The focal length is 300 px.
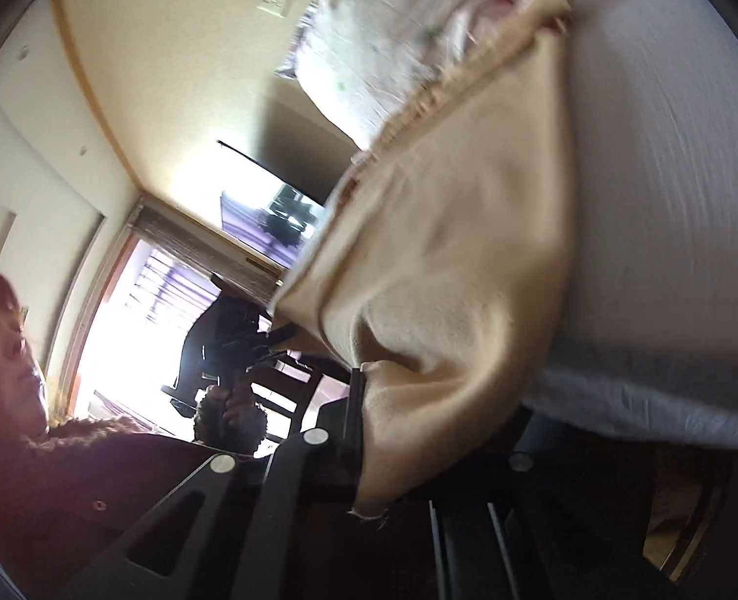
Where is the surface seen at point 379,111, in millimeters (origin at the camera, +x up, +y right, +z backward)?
(394, 21, -539)

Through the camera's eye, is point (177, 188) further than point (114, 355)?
No

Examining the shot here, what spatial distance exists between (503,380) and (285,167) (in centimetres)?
133.3

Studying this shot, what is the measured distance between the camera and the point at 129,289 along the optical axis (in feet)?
10.555

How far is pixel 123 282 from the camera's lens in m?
2.988

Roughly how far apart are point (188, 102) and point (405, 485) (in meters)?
1.584

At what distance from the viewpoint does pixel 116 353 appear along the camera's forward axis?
9.986 feet

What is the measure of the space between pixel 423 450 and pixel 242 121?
134.0 centimetres

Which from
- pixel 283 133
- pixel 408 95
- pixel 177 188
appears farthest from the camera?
pixel 177 188

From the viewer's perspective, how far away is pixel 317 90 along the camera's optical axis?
59.8cm

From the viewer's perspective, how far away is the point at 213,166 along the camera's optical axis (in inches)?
57.79

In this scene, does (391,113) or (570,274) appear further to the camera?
(391,113)

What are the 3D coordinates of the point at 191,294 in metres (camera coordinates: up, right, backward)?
(0.085, -2.438, -3.629)

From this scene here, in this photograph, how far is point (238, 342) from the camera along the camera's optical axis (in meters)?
0.421

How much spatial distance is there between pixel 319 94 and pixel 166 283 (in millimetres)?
3950

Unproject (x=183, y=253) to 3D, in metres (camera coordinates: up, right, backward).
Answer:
(0.557, -2.200, -3.064)

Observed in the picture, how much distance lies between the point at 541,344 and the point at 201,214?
3.068 m

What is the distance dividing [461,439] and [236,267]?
3.519 meters

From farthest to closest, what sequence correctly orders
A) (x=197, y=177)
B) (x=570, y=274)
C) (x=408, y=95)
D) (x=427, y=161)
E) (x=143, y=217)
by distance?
(x=143, y=217) > (x=197, y=177) > (x=408, y=95) > (x=427, y=161) > (x=570, y=274)

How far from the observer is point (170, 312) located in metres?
3.533

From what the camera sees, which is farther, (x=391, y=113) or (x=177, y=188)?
(x=177, y=188)

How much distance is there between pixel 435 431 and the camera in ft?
0.248

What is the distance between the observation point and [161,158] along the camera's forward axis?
5.577ft
